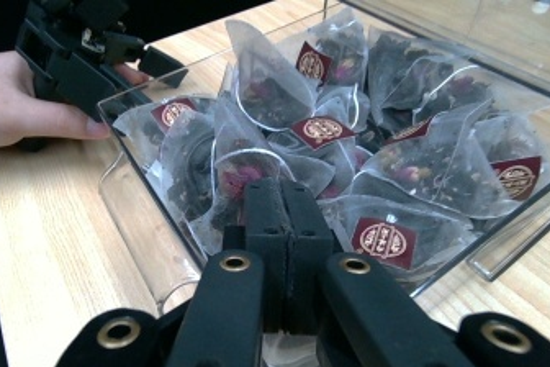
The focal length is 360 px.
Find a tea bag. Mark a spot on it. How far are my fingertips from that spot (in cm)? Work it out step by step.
Where the fingertips would meet: pixel (273, 217), depth ≈ 11.2 cm
Tea bag: pixel (275, 92), depth ≈ 15.6 cm
Forward = object depth - fingertip depth = 15.6 - 11.2 = 4.4 cm
Right of the fingertips ≈ 0.5 cm
Down from the fingertips ≈ -5.2 cm
Total distance = sqrt(forward^2 + right^2 + down^2) = sqrt(4.4^2 + 0.5^2 + (-5.2)^2) = 6.8 cm
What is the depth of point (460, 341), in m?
0.059
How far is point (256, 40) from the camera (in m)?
0.150
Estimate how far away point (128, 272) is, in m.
0.216
